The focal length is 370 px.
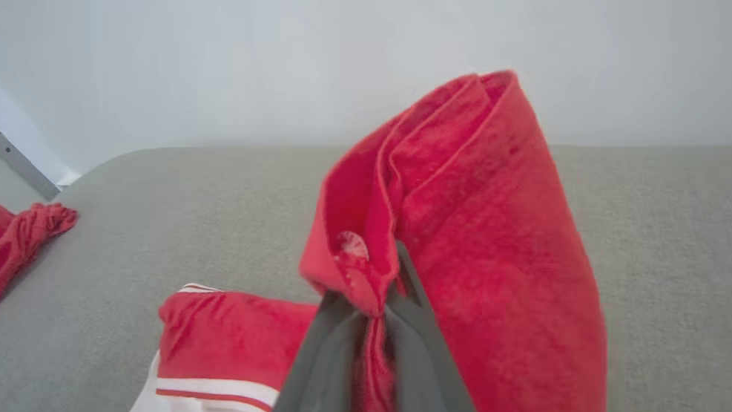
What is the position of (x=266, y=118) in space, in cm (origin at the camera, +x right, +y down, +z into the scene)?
(-17.6, -15.5, 67.6)

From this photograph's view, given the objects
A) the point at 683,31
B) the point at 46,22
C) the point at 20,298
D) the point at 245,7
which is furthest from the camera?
the point at 46,22

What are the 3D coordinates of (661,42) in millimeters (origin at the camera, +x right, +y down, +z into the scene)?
(311, -173, 373)

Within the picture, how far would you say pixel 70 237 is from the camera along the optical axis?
0.46m

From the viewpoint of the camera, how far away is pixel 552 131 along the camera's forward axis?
48.1cm

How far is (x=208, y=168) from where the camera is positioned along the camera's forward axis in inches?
20.19

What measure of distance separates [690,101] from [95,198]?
0.78m

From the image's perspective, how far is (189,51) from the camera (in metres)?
0.65

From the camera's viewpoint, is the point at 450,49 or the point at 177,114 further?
the point at 177,114

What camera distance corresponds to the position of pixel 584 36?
401 millimetres

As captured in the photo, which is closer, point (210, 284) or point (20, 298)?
point (210, 284)

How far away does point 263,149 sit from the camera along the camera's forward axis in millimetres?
524

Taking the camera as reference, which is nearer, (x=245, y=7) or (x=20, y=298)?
(x=20, y=298)

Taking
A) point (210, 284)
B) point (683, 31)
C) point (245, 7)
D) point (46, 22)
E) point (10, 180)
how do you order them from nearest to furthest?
point (210, 284), point (683, 31), point (245, 7), point (46, 22), point (10, 180)

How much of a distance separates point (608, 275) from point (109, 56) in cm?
88.7

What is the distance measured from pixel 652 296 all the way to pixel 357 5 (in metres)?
0.46

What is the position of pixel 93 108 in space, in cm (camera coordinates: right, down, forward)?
(-62.0, -22.0, 87.3)

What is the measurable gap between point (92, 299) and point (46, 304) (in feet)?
0.22

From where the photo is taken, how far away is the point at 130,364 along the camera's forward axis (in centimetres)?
28.2

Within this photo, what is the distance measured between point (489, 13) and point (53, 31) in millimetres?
828

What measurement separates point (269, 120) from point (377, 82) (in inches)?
9.18

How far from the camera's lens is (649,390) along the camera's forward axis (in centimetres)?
17.1

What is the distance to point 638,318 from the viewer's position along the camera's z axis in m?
0.20
